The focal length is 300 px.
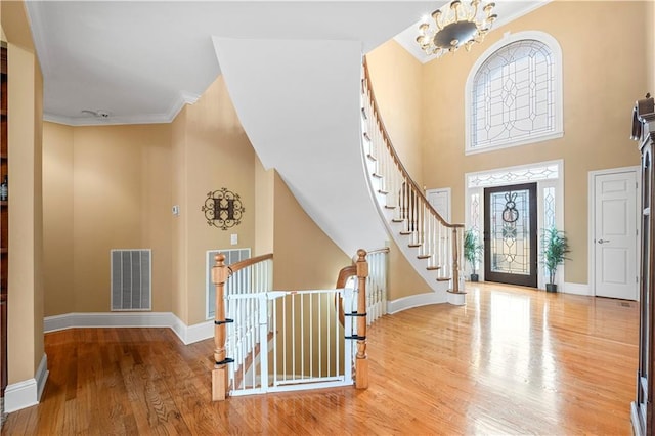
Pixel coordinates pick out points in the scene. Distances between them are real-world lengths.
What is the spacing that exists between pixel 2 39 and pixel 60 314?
10.2ft

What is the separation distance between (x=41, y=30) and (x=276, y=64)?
167 centimetres

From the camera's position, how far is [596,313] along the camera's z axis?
4020mm

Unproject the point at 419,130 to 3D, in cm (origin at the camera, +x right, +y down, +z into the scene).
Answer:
(232, -221, 756)

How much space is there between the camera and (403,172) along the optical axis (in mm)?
4012

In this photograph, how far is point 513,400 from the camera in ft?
6.86

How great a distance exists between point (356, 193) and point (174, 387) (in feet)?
8.05

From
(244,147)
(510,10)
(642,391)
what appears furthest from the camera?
(510,10)

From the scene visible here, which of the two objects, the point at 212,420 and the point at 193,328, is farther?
the point at 193,328

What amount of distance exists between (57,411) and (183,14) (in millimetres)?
2846

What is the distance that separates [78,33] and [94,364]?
2.81m

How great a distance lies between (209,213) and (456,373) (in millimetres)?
3085

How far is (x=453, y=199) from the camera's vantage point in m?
6.87

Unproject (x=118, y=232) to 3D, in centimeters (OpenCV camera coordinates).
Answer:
(-273, 19, 389)

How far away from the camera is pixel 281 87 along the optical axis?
2.52m

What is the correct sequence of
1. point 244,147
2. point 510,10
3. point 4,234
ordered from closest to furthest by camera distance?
1. point 4,234
2. point 244,147
3. point 510,10

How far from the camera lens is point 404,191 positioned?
14.3 feet

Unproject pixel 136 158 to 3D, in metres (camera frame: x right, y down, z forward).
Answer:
(-2.51, -0.79, 3.94)

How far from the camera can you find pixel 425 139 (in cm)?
755

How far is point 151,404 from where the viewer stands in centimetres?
216

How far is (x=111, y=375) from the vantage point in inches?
102

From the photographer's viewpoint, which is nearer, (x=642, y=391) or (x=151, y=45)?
(x=642, y=391)
